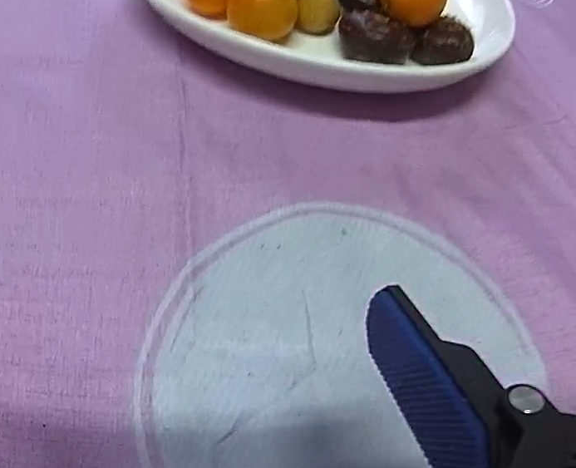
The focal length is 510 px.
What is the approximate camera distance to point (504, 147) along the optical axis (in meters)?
0.261

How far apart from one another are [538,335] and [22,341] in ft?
0.667

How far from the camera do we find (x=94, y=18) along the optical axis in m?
0.267

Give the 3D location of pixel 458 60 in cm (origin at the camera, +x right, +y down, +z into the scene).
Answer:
(9.9, -9.1, 26.4)

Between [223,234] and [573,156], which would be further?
[573,156]

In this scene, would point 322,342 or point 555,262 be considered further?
point 555,262

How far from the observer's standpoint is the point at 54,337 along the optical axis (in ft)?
0.538

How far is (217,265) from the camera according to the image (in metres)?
0.194

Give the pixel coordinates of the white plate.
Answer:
(487, 38)

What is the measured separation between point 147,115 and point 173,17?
0.165 ft

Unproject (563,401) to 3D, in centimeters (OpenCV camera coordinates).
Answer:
(11.8, 7.2, 18.3)

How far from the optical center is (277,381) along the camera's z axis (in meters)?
0.172

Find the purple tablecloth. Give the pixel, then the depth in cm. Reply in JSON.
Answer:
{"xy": [5, 146], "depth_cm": 20.4}

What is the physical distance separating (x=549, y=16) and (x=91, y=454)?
1.384 feet

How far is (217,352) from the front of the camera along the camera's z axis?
0.174 meters

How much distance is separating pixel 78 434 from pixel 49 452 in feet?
0.038

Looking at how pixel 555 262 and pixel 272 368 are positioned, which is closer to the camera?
pixel 272 368

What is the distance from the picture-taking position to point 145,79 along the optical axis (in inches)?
9.57

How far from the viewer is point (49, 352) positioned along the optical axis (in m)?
0.161
